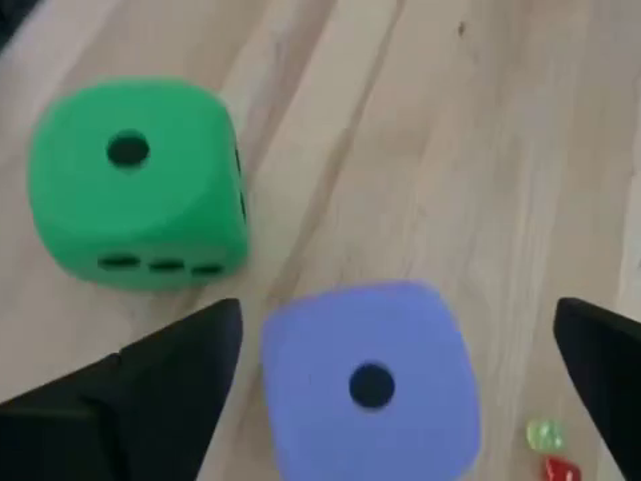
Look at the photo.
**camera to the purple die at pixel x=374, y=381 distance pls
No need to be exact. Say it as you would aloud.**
six inches

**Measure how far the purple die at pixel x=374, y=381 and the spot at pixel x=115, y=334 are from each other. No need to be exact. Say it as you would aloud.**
six inches

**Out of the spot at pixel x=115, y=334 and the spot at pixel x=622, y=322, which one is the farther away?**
the spot at pixel x=115, y=334

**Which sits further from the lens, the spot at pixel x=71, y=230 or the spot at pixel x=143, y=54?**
the spot at pixel x=143, y=54

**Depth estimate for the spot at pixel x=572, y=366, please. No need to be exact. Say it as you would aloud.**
four inches

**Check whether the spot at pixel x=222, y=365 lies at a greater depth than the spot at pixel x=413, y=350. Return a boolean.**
false

